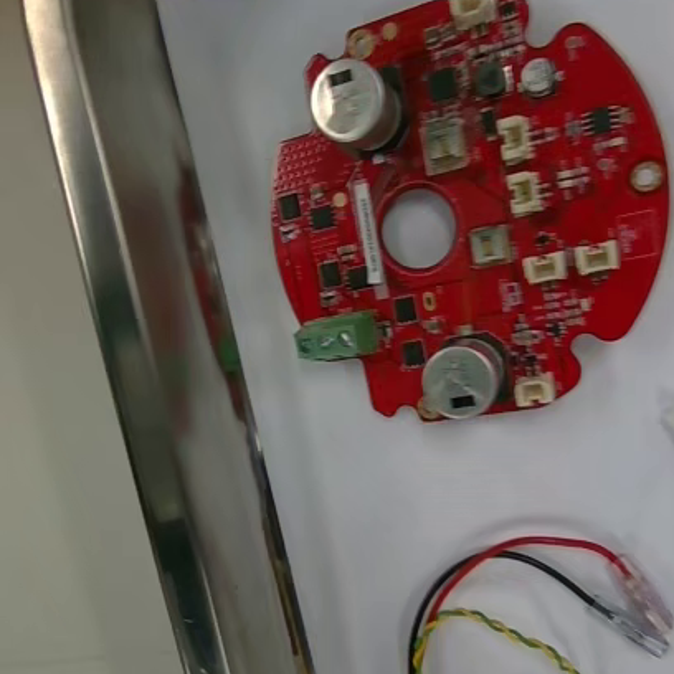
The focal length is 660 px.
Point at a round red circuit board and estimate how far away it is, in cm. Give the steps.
Position in the image: (465, 202)
Endpoints: (429, 1), (512, 412)
Size in pixels = √((512 - 429)² + (412 - 1)²) = 419 px
Physical size ≈ 9.1 cm
Depth = focal length × physical size / size in pixels = 660 × 9.1 / 419 = 14.3 cm
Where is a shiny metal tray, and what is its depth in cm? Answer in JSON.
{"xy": [116, 311], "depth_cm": 14.0}
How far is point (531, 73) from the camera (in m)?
0.134
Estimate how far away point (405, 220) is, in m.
0.152
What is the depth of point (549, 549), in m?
0.168
